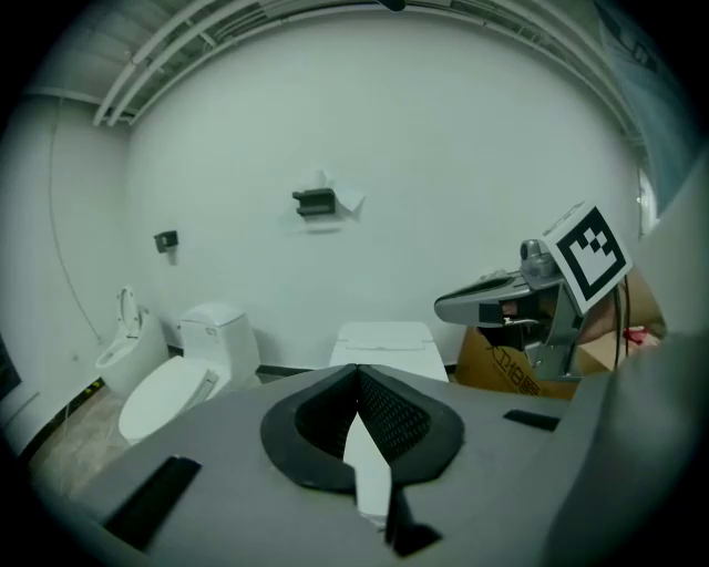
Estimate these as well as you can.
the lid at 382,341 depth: 641 millimetres
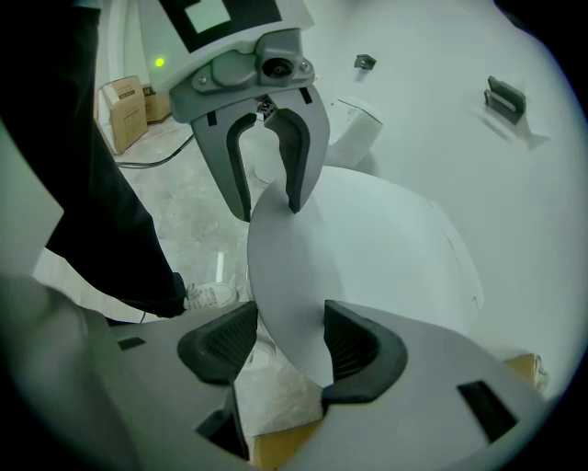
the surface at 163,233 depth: 494 millimetres
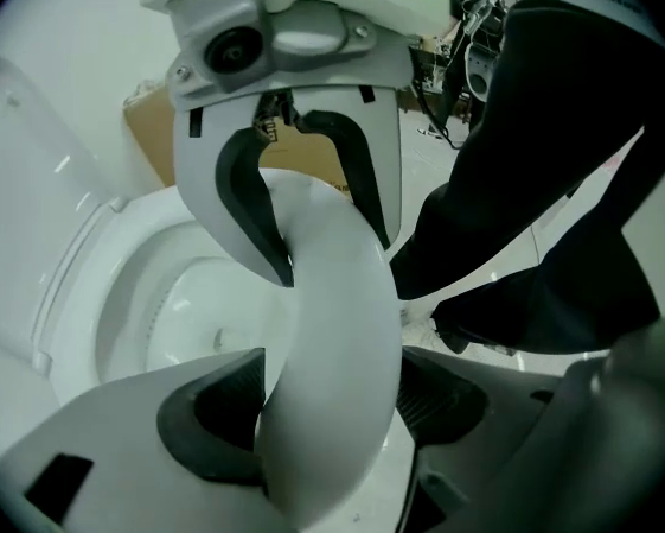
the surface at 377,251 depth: 87 millimetres
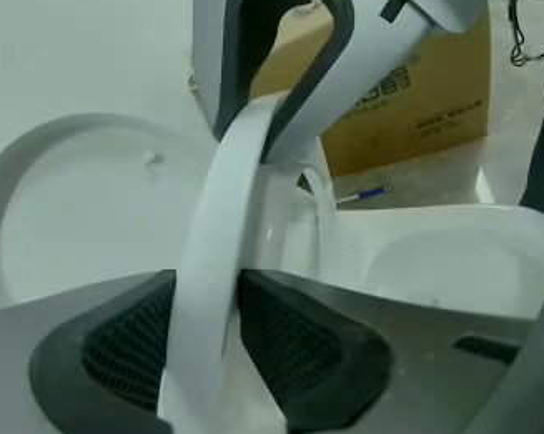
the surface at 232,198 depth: 105 millimetres
